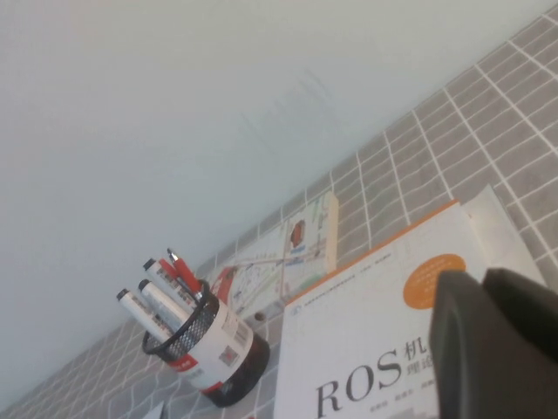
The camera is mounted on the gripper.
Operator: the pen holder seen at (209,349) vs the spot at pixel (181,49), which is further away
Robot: spot at pixel (181,49)
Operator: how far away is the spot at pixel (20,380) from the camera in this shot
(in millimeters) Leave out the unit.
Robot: 1099
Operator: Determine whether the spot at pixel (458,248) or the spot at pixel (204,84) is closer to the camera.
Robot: spot at pixel (458,248)
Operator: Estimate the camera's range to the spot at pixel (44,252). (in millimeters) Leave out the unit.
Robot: 940
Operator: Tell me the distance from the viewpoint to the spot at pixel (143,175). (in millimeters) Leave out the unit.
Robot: 849
